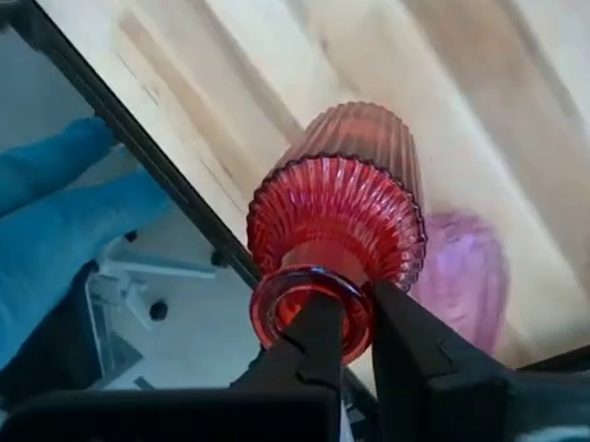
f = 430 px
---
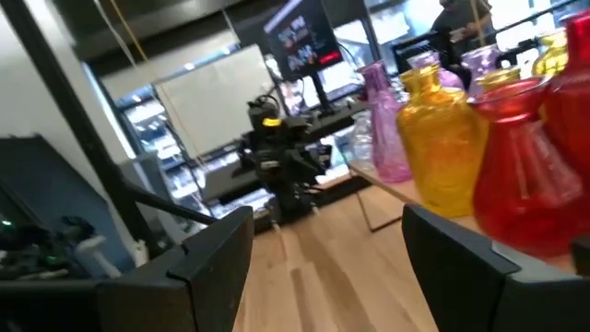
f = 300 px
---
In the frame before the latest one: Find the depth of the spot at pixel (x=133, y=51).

28.3cm

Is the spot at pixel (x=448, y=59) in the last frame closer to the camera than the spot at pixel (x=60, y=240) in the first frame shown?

no

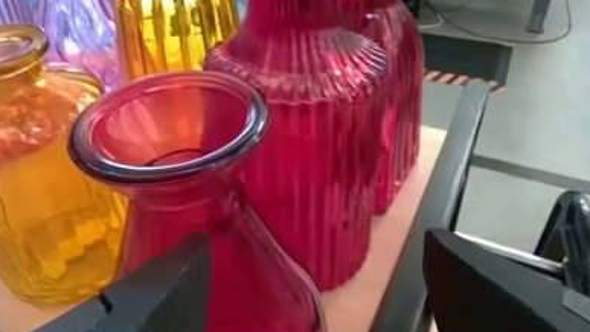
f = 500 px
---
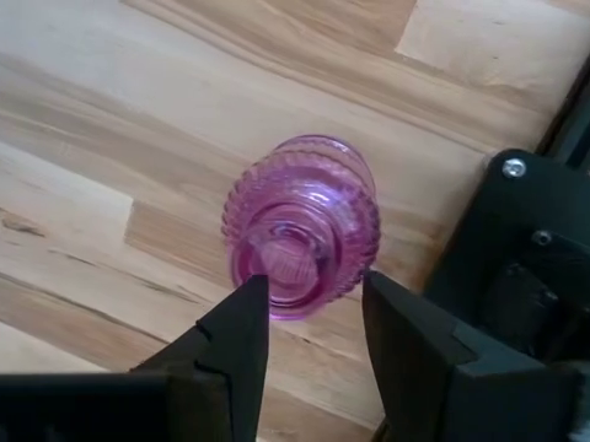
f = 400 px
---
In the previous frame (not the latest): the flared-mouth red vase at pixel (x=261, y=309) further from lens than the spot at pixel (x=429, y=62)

no

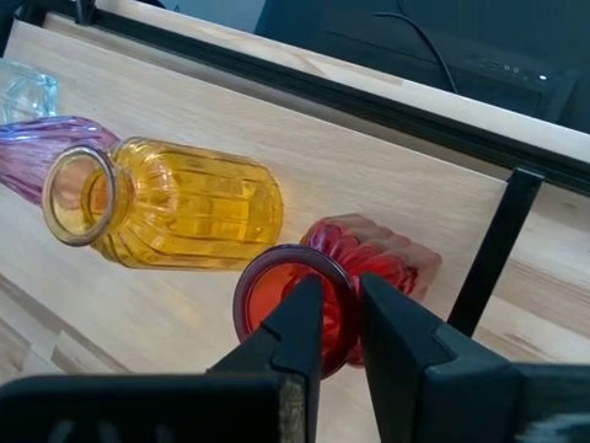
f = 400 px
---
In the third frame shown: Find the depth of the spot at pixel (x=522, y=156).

190.4cm

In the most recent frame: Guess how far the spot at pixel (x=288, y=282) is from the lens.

10.6cm

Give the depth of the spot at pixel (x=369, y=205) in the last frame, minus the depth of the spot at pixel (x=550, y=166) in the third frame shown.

-163.7cm

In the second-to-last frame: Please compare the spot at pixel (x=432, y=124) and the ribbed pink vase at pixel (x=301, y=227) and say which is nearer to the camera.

the ribbed pink vase at pixel (x=301, y=227)

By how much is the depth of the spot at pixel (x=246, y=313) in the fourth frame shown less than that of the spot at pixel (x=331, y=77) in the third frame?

7.2cm

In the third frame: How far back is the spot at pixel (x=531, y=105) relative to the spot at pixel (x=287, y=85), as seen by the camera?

203.0cm

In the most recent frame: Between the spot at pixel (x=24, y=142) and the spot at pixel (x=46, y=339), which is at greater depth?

the spot at pixel (x=46, y=339)

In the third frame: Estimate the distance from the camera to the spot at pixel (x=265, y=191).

16.4cm

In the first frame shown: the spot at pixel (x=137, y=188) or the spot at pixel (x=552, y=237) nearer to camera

the spot at pixel (x=552, y=237)

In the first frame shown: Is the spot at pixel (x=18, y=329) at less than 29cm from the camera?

no

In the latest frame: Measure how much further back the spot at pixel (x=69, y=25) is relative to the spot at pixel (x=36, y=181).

30.1cm

